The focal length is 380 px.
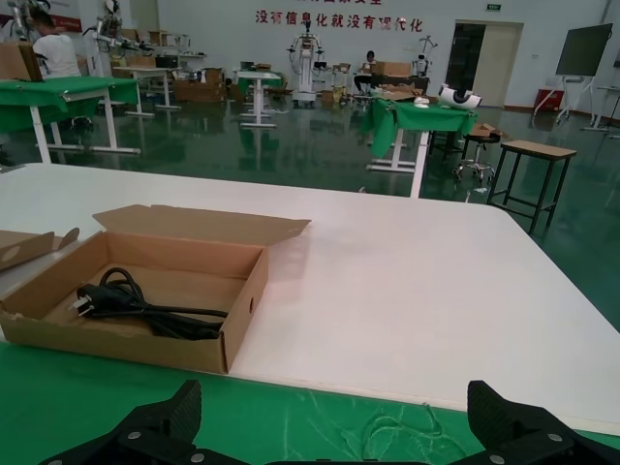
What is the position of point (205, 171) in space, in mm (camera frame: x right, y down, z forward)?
(-973, -577, 3477)

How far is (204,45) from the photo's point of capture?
6761 millimetres

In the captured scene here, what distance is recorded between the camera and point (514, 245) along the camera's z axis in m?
0.698

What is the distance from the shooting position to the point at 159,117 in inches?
214.69

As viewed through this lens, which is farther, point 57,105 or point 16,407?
point 57,105

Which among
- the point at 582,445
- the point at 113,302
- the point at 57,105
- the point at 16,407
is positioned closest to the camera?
the point at 582,445

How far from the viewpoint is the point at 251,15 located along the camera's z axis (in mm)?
6583

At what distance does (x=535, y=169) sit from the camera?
4.248 m

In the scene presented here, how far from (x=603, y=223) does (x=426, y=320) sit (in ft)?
10.809

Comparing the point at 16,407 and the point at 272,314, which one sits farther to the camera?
the point at 272,314

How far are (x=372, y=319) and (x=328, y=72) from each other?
22.521 ft

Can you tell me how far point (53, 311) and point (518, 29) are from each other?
7.924m

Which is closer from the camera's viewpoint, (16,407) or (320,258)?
(16,407)

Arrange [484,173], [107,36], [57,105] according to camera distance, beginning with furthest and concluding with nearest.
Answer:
[107,36] → [484,173] → [57,105]

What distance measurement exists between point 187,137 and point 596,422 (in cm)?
486.3

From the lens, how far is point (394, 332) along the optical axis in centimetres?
46.5

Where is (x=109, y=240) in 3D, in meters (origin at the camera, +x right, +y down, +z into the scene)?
(-0.308, 0.009, 0.575)

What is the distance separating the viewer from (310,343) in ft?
1.447

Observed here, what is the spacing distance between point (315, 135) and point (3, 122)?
3280mm

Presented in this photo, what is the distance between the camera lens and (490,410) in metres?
0.134

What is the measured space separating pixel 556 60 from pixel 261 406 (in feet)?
26.674

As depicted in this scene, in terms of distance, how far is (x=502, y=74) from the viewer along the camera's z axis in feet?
22.043

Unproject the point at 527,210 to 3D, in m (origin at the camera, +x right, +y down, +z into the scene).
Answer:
(1.764, -0.198, 3.087)
